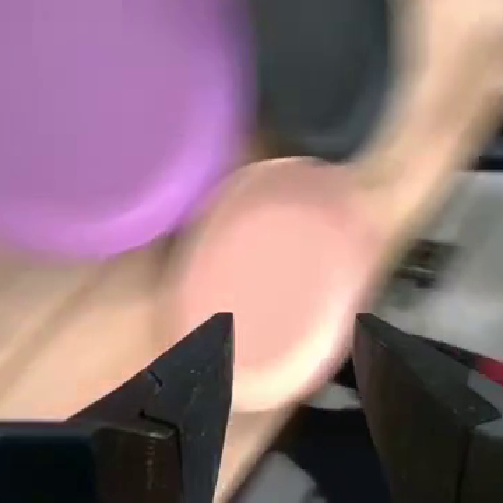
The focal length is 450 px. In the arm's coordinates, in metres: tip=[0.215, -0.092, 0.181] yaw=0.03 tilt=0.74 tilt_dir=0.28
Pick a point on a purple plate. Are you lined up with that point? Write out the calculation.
Purple plate: at (49, 109)
Where the gripper would land, going straight down: (48, 243)
Error right in the image ~ 0.007 m
Error up in the image ~ 0.074 m
Image right, in the arm's axes = (cos(yaw), sin(yaw)) = (cos(0.03), sin(0.03)) = (1.000, 0.030)
Image up, in the arm's axes = (-sin(yaw), cos(yaw)) = (-0.030, 1.000)
Move = error right * image right + error up * image up = 0.007 * (1.000, 0.030) + 0.074 * (-0.030, 1.000) = (0.005, 0.074) m
Target = tip + move = (0.215, -0.092) + (0.005, 0.074) = (0.220, -0.018) m
Distance to move = sqrt(0.005**2 + 0.074**2) = 0.074 m
Lined up (within 0.02 m)? 0.074 >= 0.02, so no
